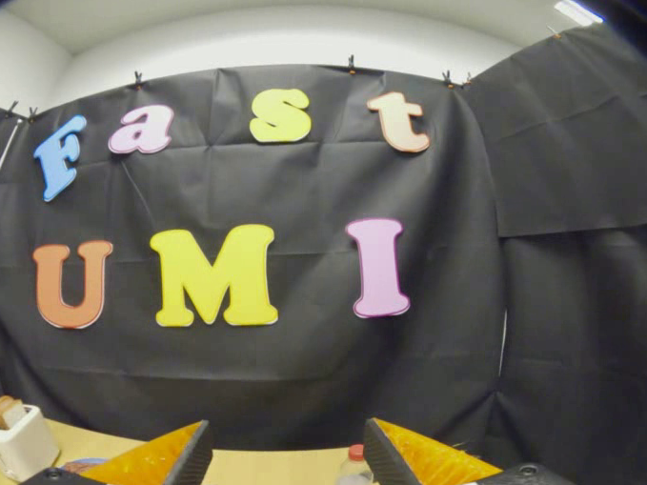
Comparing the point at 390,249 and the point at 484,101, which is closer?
the point at 390,249

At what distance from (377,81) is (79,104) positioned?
1.196m

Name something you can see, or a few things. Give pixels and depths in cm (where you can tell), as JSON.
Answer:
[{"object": "wooden table", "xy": [287, 473], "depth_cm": 47.8}, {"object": "white toaster", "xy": [17, 441]}]

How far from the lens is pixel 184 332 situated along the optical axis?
2.362ft

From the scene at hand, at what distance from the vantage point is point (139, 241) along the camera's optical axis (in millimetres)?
760

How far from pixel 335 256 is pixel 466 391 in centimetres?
64.7

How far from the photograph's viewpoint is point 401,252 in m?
0.860

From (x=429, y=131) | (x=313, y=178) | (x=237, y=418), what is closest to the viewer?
(x=237, y=418)

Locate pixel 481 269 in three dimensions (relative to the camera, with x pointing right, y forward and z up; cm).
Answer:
(50.0, 87.3, -7.8)

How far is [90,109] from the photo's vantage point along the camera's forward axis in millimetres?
825

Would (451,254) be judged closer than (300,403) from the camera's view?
No

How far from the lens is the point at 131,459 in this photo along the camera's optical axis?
0.069 meters

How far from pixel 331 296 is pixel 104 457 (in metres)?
0.790

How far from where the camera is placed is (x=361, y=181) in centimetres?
90.4

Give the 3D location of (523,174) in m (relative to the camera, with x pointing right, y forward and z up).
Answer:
(0.655, 0.825, 0.282)

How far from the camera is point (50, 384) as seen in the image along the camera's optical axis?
574 millimetres

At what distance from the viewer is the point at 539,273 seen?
75.3 cm

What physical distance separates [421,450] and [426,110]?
120.4cm
